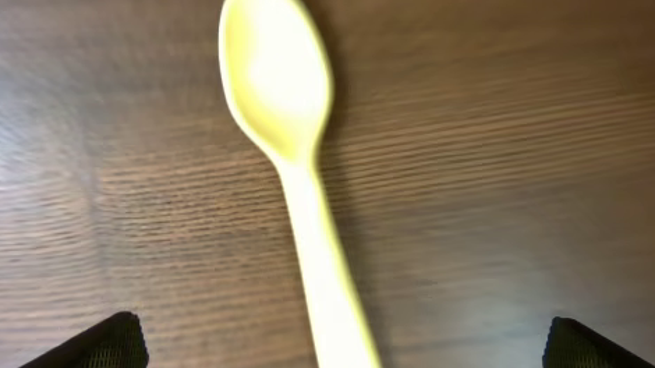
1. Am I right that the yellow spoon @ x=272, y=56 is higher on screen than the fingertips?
yes
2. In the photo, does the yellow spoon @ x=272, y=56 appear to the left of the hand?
yes
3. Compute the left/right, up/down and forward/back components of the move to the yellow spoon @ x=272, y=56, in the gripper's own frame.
0.023 metres to the left, 0.045 metres up and 0.070 metres forward
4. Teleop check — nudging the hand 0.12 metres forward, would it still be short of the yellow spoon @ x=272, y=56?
no
